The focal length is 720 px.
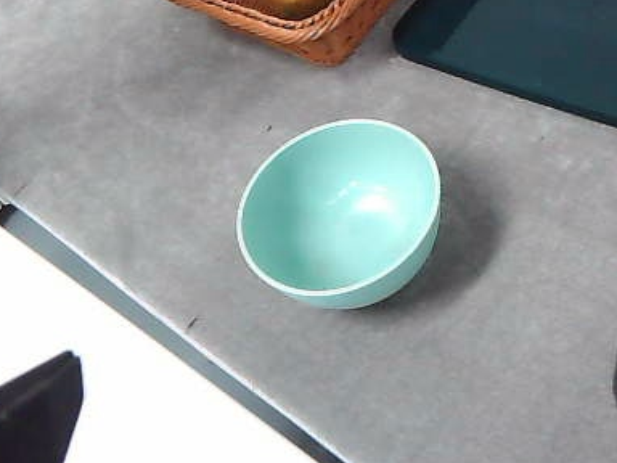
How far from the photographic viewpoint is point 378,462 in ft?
1.242

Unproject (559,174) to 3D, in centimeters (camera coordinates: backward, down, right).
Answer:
(-43.2, -3.5, 15.3)

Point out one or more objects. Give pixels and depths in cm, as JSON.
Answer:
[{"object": "mint-green glossy bowl", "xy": [341, 213], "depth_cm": 46.5}]

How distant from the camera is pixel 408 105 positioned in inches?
19.86

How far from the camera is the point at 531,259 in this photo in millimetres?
408

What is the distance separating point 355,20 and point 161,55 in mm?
193

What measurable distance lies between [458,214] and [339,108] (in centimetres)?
13.5

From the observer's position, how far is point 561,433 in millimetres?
354

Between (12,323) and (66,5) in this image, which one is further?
(66,5)

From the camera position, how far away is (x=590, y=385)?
14.21 inches

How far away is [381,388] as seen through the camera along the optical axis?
1.311 ft

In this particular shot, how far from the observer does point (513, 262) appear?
0.412 metres

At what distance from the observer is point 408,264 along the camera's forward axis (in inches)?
15.12

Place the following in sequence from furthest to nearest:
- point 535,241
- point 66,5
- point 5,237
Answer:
point 66,5
point 5,237
point 535,241

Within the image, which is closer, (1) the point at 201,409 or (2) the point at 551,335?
(2) the point at 551,335

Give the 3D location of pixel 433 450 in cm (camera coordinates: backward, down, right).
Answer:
(-37.2, 11.1, 6.3)

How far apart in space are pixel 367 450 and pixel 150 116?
0.334 meters

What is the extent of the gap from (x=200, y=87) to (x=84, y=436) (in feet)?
0.922
